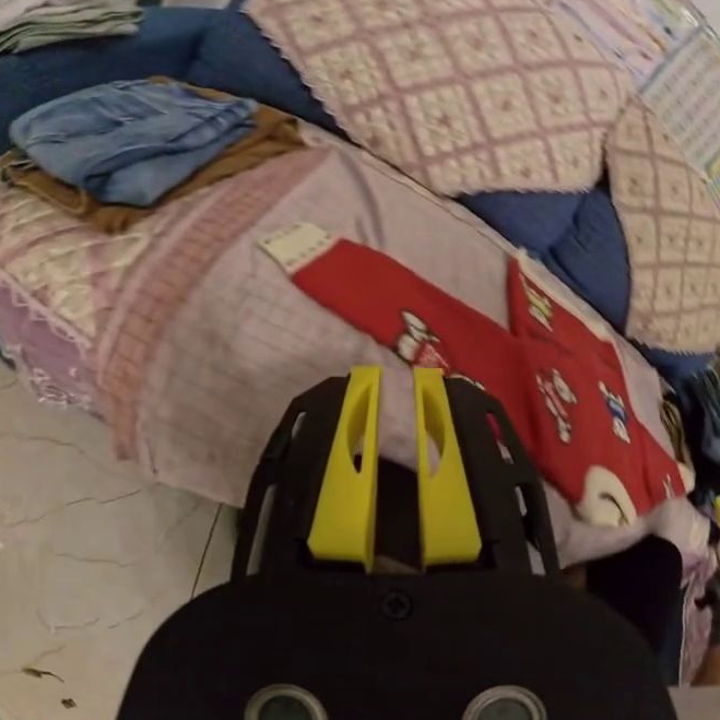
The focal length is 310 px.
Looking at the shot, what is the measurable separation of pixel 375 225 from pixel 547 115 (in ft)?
1.991

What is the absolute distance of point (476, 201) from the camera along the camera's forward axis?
2.349 feet

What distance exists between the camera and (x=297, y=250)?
371mm

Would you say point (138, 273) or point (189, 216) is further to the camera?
point (189, 216)

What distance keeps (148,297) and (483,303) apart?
49.3 centimetres

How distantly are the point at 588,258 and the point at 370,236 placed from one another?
0.751 metres

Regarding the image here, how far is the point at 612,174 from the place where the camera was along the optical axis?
24.01 inches

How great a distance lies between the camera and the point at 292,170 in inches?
18.84

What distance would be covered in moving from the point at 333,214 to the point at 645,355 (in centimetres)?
124.0

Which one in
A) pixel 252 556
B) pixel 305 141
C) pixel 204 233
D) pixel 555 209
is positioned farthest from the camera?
pixel 555 209

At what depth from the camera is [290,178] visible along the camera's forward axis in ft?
1.517

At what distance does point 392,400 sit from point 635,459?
0.584 metres

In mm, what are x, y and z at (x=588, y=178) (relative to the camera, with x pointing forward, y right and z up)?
(635, 638, 535)

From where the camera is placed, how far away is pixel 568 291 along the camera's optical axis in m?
0.810

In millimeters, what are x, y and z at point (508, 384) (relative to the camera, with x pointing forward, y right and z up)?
(397, 207, -33)

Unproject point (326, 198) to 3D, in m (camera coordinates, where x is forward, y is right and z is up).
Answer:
(0.469, -0.061, 0.265)

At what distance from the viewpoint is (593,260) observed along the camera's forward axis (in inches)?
29.30

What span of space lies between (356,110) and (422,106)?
0.154 meters

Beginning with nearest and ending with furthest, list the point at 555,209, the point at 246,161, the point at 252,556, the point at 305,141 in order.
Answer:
the point at 252,556, the point at 246,161, the point at 305,141, the point at 555,209

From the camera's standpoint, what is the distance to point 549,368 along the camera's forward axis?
0.473 metres

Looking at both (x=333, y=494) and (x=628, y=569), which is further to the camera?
(x=628, y=569)

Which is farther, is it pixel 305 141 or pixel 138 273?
pixel 305 141

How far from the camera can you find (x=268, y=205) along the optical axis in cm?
40.6
